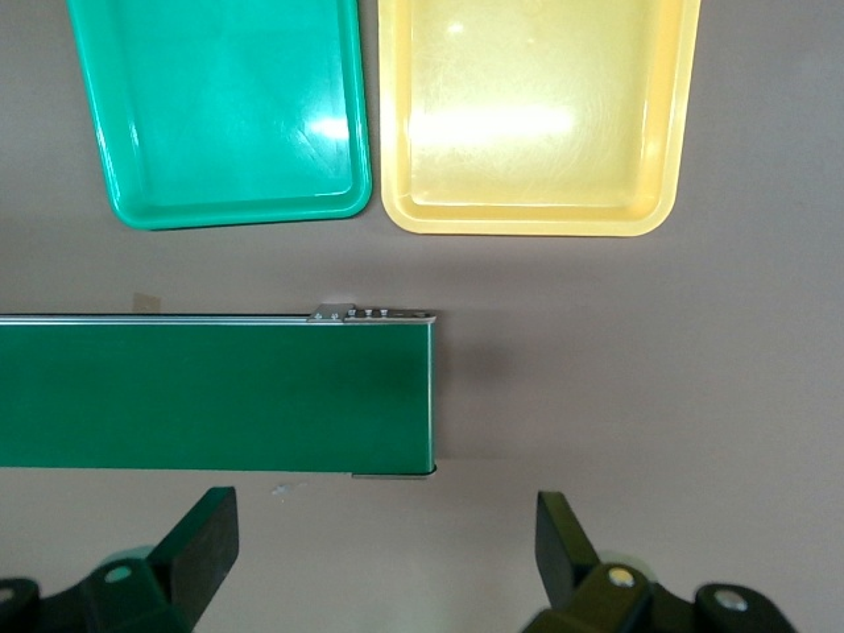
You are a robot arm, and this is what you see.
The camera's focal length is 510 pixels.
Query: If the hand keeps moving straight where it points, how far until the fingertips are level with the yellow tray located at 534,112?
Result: 0.329 metres
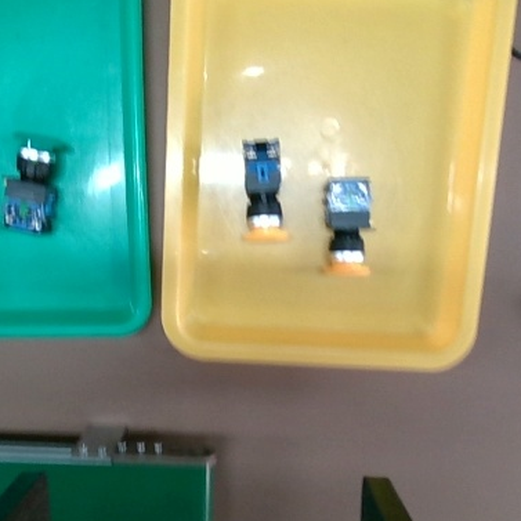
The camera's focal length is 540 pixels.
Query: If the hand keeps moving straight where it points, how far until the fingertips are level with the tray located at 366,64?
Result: 0.303 metres
